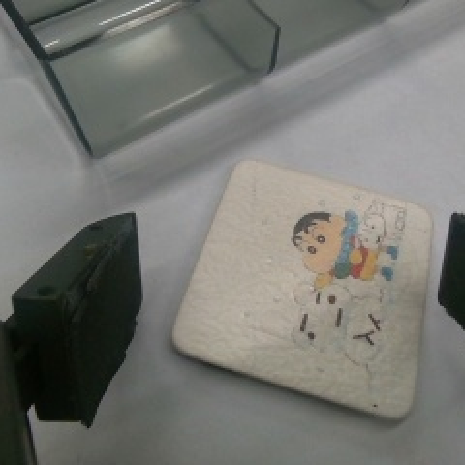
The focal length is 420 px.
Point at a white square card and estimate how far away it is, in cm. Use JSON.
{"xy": [307, 289], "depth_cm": 10.8}
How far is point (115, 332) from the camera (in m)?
0.077
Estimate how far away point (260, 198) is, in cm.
11.9
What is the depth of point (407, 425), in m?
0.098
